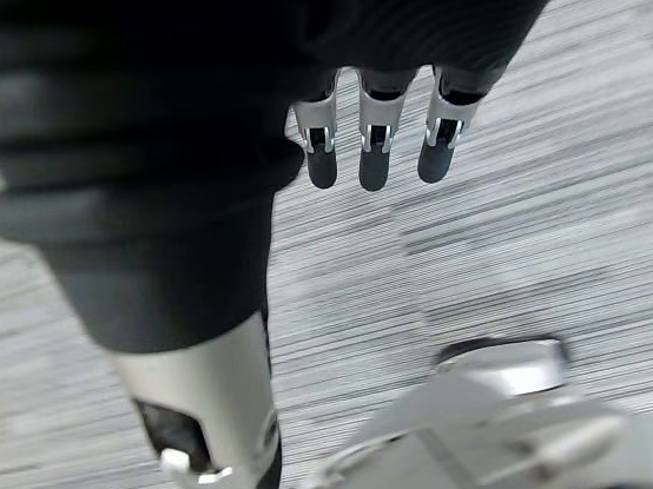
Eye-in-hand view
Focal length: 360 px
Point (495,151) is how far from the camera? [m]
0.525 m
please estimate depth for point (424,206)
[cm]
52.8 cm
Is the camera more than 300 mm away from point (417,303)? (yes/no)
yes
